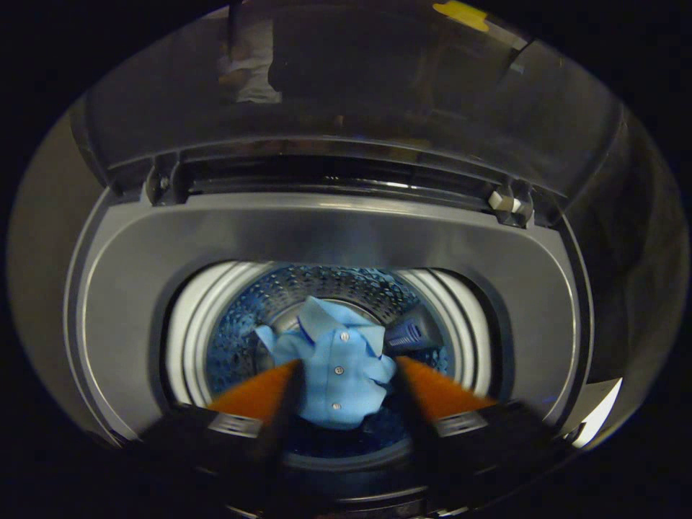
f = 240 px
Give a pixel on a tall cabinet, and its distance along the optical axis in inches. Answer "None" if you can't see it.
None
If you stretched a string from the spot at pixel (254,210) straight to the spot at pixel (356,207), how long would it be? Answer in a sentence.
In the real scene, the spot at pixel (254,210) and the spot at pixel (356,207) are separated by 2 inches, point to point.
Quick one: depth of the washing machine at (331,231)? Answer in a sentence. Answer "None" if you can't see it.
By my estimate, the washing machine at (331,231) is 5 inches from the camera.
